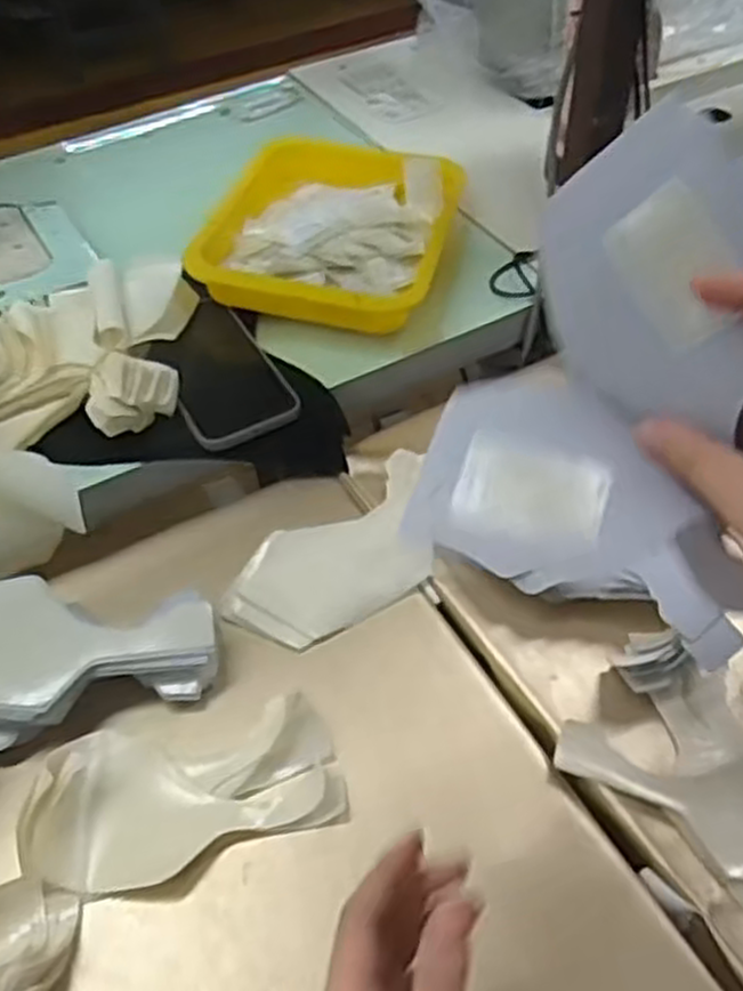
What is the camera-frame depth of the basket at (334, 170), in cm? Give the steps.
Edge pixels: (206, 219), (441, 265)
Physical size across the view ≈ 21.0 cm
Size in the image = √((441 − 206)² + (265 − 219)²) = 239 px
Focal length ≈ 890 px
Depth = focal length × physical size ÷ size in the image = 890 × 21.0 ÷ 239 = 78.2 cm
